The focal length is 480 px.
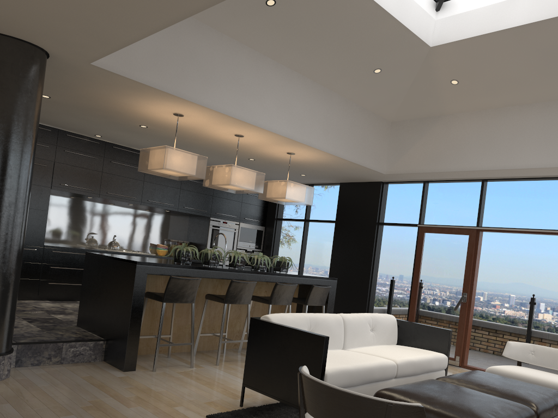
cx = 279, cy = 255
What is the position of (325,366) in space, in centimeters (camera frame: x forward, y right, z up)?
(346, 33, -80)

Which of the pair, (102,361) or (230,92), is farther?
(230,92)

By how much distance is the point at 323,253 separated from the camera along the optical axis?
8970 millimetres

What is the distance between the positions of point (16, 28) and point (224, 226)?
230 inches

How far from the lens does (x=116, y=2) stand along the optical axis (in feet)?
9.87

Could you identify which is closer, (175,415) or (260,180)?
(175,415)

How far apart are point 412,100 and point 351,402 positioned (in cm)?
550

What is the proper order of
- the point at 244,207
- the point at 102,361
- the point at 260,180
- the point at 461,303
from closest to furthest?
the point at 102,361
the point at 260,180
the point at 461,303
the point at 244,207

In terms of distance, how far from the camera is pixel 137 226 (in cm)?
870

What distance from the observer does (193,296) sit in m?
5.02

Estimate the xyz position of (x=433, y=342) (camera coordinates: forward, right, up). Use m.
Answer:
(4.94, 1.59, -0.90)

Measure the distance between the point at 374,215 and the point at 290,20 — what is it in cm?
390

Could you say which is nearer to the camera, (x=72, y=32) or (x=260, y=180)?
(x=72, y=32)

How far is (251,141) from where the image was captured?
6.34 meters

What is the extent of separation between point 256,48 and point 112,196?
140 inches

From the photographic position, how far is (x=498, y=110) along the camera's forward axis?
6.30 meters

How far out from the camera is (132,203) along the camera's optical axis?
7.86m

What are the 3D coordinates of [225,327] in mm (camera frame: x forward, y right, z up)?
(5901, -652, -895)

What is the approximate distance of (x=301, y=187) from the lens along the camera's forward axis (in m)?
6.57

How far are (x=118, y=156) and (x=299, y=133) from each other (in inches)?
127

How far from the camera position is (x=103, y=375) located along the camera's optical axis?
4.40m

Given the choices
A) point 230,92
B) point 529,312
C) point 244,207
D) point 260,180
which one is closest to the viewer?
point 230,92

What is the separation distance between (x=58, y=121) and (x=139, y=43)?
2.69 meters
